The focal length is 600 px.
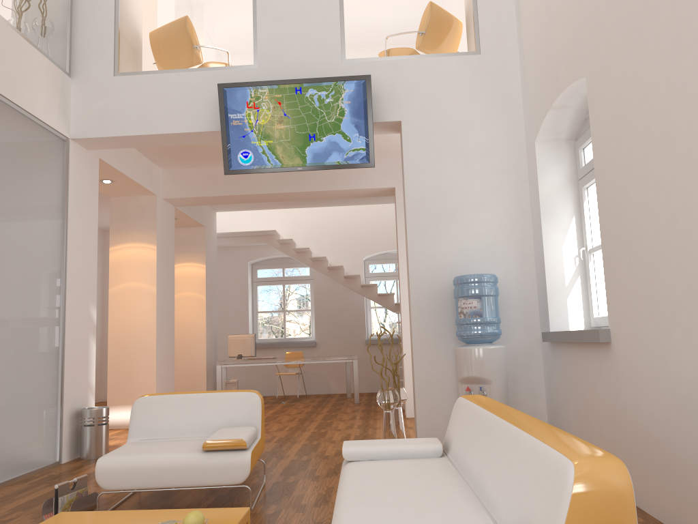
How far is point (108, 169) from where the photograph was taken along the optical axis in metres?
6.78

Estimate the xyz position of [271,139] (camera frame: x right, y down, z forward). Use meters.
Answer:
(-0.71, -1.12, 5.51)

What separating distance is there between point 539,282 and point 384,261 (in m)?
7.03

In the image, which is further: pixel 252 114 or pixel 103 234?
pixel 103 234

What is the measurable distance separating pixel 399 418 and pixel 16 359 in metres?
3.25

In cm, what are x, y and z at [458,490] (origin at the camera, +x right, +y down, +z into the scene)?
(44, 92, 244)

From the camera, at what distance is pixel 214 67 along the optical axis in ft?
19.0

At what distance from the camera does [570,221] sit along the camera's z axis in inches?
201

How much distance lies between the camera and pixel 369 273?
12.2 meters

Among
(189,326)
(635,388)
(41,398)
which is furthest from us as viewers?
(189,326)

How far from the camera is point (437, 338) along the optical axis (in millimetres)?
5335

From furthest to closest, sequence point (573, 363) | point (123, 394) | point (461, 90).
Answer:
point (123, 394), point (461, 90), point (573, 363)

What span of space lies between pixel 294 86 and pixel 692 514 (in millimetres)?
4342

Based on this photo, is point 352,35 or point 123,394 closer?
point 352,35

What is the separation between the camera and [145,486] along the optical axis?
354 centimetres

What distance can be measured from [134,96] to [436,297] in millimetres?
3431

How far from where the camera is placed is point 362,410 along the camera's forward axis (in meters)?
8.65

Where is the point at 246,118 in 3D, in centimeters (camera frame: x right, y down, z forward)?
(-93, -130, 550)

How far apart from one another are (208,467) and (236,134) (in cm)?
308

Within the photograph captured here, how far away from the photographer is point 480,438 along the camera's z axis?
2582 millimetres

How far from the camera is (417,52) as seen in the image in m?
5.71

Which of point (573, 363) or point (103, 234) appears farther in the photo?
point (103, 234)

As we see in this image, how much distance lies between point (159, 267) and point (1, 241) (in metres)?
3.30
